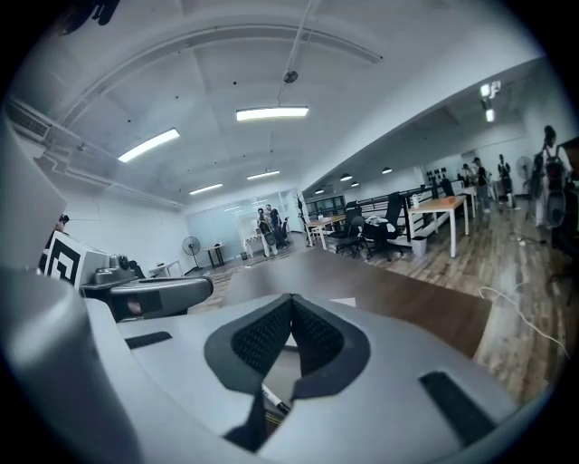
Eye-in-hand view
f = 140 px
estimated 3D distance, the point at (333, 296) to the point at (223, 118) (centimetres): 355.8
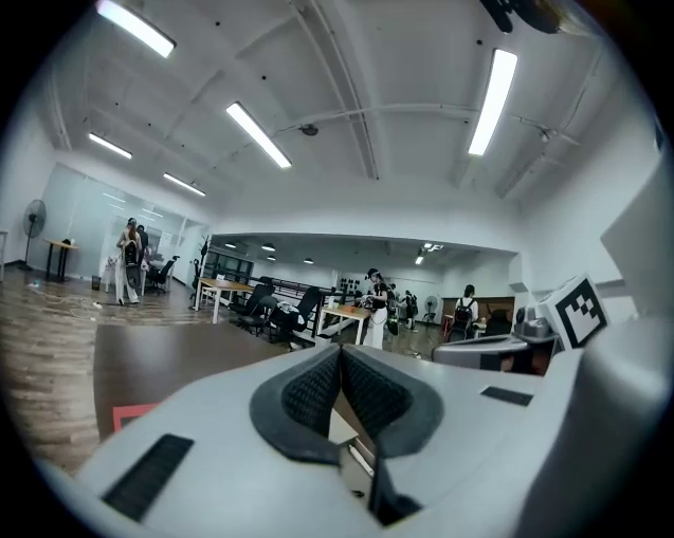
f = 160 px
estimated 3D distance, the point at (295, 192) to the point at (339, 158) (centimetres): 128.6
